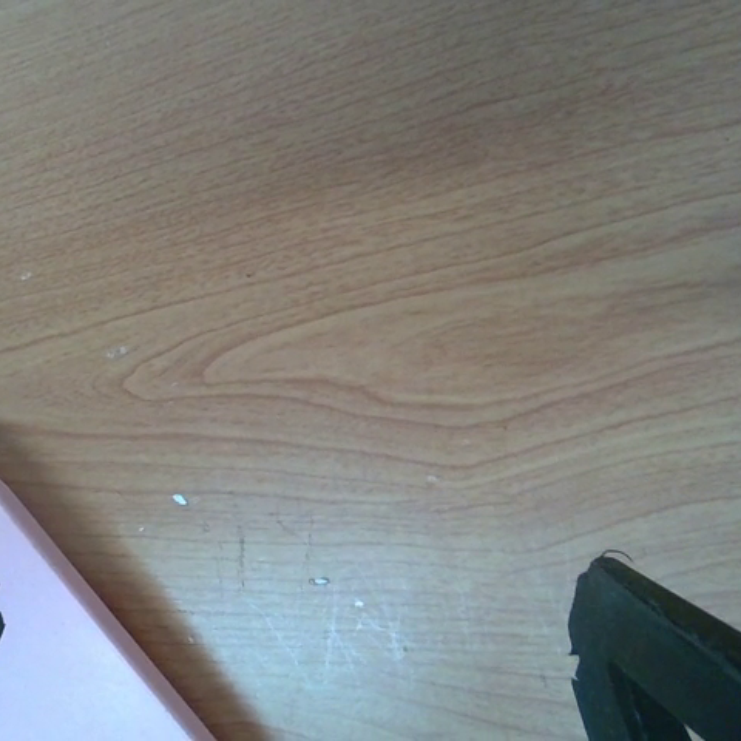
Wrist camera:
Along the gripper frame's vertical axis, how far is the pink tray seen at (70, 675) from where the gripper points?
10.8 centimeters down.
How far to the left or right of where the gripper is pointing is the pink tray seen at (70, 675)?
7.3 centimeters to the left.
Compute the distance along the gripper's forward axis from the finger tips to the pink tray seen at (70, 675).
Around 6.4 centimeters.
